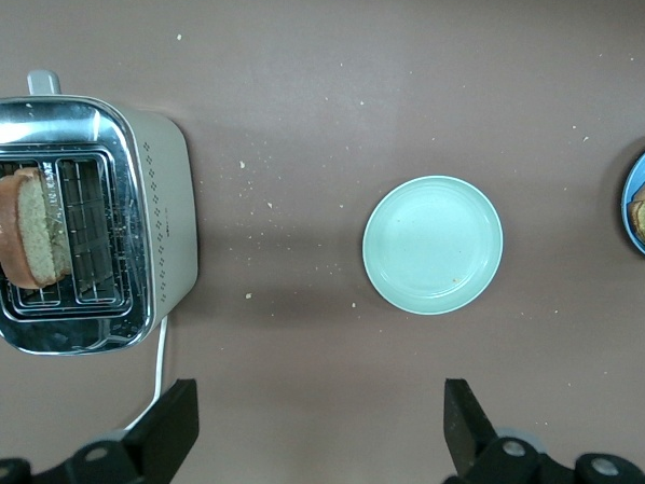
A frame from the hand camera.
Panning which way, right or left, would be sensible if you want the toaster centred in the shot?
=> Left
Suppose the toaster was the goal and the gripper had been traveling to the right as the camera sees it. Has it stopped short or overshot?
=> Overshot
